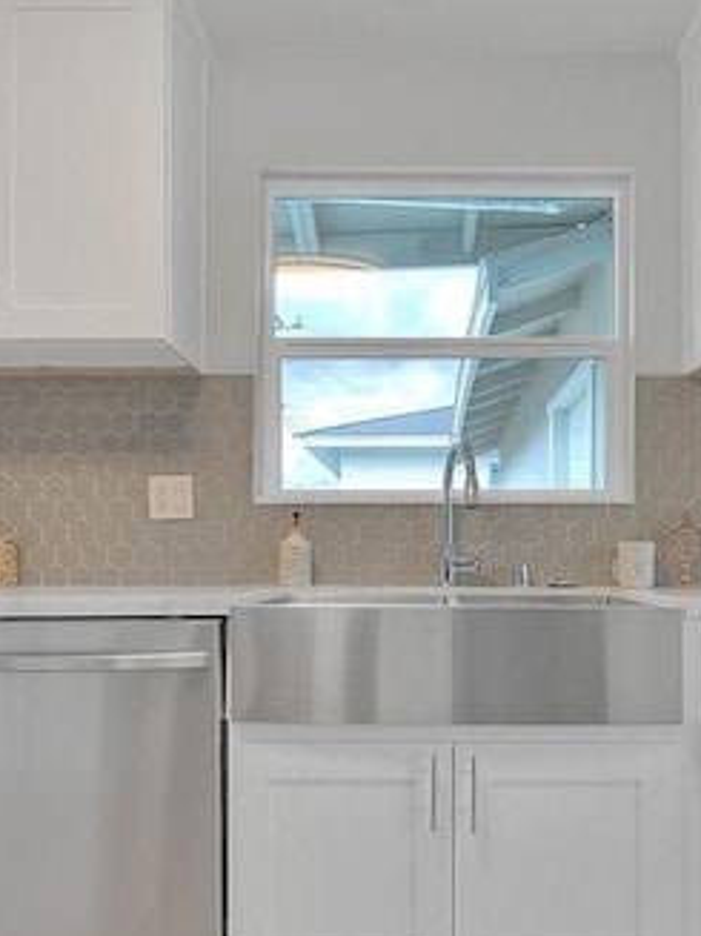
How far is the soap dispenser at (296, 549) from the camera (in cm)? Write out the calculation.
Edge pixels: (296, 510), (296, 587)
Actual span ~ 19.9 cm
Span in pixels = 587 - 510 = 77 px
Focal length ~ 1080 px
Distance from the camera = focal length * actual span / span in pixels = 1080 * 19.9 / 77 = 279.1 cm
